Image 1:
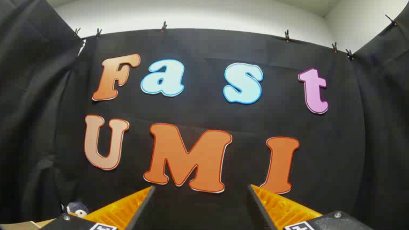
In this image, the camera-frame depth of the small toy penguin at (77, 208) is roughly 17.5 inches.
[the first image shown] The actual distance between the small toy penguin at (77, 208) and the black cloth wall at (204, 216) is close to 21.2 inches.
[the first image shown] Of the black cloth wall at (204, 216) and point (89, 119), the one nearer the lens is the black cloth wall at (204, 216).
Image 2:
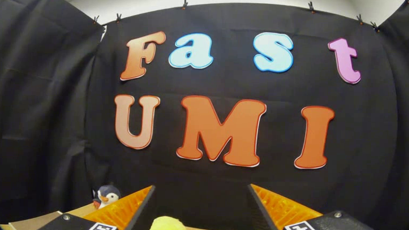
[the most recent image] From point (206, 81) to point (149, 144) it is 17.1 inches.
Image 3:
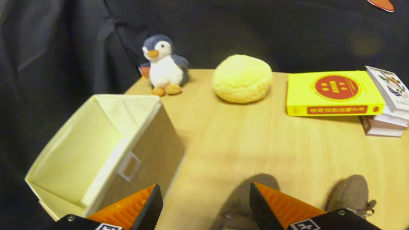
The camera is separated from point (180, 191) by 12.2 inches.
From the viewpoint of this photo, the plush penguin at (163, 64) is 20.5 inches away.
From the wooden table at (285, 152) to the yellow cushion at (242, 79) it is 8.7 inches.
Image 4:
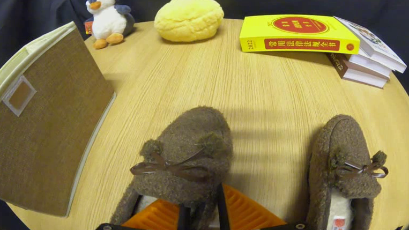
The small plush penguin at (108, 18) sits 14.5 inches from the camera.
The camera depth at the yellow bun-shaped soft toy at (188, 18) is 12.5 inches.
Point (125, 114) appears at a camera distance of 10.6 inches.
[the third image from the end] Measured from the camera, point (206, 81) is 30.7 inches away.
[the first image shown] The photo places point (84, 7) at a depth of 49.4 inches.
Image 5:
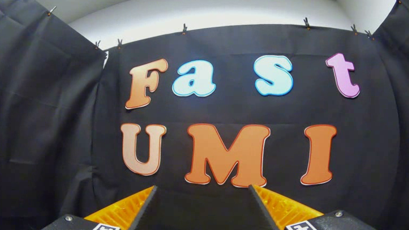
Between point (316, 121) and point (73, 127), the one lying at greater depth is point (73, 127).
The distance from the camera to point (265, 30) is 33.1 inches.
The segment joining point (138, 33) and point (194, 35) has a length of 24.7 inches.
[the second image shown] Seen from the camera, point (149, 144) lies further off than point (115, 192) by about 9.6 inches.
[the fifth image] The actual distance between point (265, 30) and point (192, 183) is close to 38.6 inches.
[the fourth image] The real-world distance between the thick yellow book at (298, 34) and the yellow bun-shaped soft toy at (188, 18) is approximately 8.9 inches.
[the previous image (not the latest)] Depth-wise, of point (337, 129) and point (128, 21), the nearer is point (337, 129).
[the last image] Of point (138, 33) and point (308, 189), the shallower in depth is point (308, 189).
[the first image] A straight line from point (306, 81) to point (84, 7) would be 89.5 inches long.
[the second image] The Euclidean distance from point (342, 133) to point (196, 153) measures 26.2 inches.
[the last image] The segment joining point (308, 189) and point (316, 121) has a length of 13.0 inches.
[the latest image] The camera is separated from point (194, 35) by 38.1 inches.
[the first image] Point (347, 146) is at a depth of 26.8 inches.
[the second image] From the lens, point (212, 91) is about 30.2 inches away.
